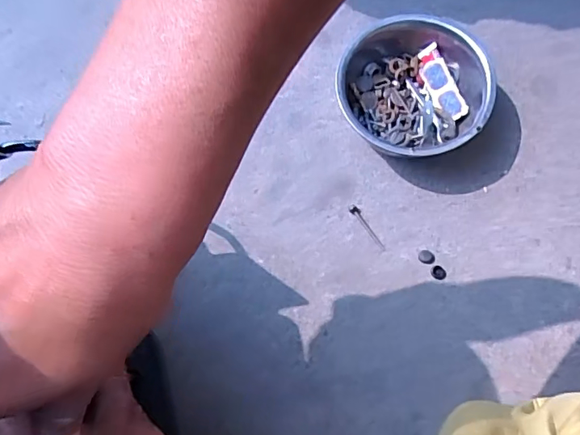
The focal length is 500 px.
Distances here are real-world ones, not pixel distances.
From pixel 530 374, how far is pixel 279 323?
0.970ft

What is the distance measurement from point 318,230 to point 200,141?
0.499m

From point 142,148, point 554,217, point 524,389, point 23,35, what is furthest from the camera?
point 23,35

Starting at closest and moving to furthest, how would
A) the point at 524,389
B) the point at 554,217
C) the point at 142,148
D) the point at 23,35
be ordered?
the point at 142,148, the point at 524,389, the point at 554,217, the point at 23,35

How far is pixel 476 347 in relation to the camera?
0.591 meters

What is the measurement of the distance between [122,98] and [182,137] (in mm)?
20

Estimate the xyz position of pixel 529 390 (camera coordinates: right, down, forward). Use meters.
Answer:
(0.272, 0.197, 0.571)

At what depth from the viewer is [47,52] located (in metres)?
0.706

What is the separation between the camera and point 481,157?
653 mm

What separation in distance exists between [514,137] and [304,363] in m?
0.398

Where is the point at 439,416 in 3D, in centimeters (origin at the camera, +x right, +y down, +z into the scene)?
(16.9, 22.5, 56.8)

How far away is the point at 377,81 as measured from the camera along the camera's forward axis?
0.659m

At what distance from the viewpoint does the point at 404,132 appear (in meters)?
0.645

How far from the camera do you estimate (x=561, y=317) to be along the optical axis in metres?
0.594

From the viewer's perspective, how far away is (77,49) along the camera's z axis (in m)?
0.704

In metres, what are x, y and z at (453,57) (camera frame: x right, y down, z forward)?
(0.211, -0.207, 0.647)

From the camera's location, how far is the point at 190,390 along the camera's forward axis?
1.853 feet

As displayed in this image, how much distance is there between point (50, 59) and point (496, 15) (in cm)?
63.0

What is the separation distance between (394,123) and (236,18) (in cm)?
54.3

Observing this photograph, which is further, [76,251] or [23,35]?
[23,35]

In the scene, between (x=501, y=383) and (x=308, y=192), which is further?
(x=308, y=192)

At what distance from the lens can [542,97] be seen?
678 millimetres

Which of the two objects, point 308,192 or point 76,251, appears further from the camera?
point 308,192
